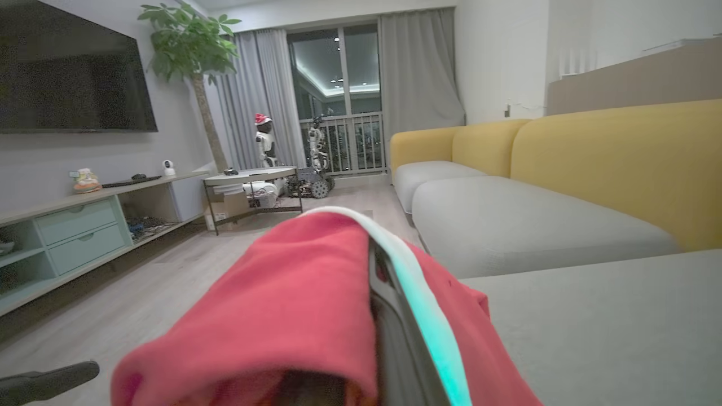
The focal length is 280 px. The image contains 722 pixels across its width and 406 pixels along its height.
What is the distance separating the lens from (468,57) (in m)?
3.23

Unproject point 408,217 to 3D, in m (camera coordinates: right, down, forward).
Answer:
(0.380, 0.119, 2.249)

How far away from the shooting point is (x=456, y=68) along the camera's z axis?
366.9cm

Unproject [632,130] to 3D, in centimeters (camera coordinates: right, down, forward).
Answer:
(90.5, -24.4, 91.9)

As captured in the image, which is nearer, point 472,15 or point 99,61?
point 99,61

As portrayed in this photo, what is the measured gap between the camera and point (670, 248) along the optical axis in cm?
72.1

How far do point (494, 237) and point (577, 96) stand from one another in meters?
1.34

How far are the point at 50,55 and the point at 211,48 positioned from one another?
121.3cm

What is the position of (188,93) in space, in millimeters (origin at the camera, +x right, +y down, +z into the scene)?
(-1767, -1131, 2878)

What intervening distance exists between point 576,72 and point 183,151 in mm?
3317

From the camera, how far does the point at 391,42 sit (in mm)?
3624

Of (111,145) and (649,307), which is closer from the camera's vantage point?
(649,307)

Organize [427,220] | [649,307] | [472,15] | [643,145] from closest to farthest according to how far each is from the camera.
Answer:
1. [649,307]
2. [643,145]
3. [427,220]
4. [472,15]

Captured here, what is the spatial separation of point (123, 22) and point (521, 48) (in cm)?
309.7

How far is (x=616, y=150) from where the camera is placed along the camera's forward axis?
977 mm

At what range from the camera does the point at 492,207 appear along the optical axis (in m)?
1.06

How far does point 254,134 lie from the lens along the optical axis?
12.120ft

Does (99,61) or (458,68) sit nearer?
(99,61)

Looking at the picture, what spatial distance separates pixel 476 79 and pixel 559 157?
2092 millimetres

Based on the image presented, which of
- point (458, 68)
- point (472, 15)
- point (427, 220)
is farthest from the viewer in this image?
point (458, 68)

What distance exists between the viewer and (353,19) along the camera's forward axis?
358.1 centimetres

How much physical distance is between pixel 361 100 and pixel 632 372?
4.08m

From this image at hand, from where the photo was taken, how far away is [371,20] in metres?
3.62
